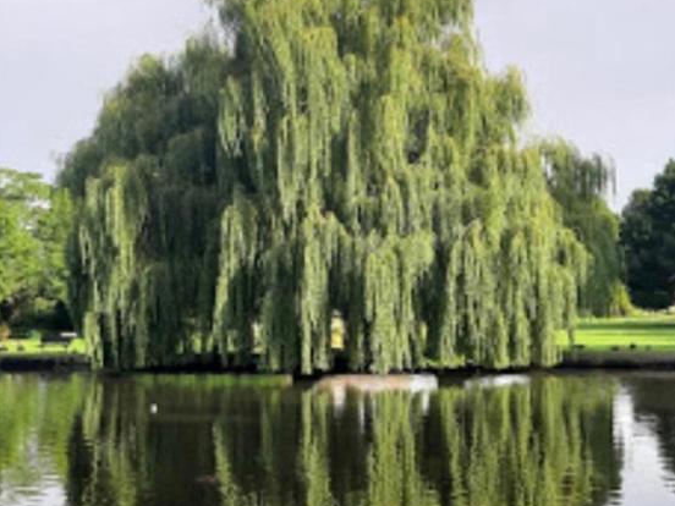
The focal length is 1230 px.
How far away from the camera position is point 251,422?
28.8 meters

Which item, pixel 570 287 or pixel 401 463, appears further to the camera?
pixel 570 287

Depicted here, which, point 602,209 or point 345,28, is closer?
point 345,28

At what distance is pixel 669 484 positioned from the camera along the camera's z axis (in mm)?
19145

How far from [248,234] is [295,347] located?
3.57 metres

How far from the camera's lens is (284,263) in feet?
116

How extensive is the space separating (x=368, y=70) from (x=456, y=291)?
23.4 ft

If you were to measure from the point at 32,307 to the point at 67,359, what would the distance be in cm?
2044

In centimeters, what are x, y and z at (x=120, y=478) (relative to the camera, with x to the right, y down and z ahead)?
(-361, 377, 2079)

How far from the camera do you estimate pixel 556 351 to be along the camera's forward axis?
1584 inches

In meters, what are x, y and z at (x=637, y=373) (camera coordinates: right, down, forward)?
(11.02, 4.42, 44.63)

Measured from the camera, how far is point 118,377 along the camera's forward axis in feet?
149

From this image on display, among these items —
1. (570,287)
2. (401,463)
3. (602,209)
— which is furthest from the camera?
(602,209)

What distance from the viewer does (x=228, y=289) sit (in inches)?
1420

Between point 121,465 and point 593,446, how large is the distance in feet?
29.6

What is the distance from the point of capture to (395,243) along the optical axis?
116 ft

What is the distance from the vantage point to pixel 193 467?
2172 centimetres

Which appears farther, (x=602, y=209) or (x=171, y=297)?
(x=602, y=209)

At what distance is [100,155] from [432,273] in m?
12.3

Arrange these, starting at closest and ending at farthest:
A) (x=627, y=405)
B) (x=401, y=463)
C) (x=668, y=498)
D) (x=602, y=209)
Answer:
(x=668, y=498)
(x=401, y=463)
(x=627, y=405)
(x=602, y=209)

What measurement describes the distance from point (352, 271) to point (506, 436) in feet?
35.9

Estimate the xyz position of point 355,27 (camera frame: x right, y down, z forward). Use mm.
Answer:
(558, -6967, 37968)

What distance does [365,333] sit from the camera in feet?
117
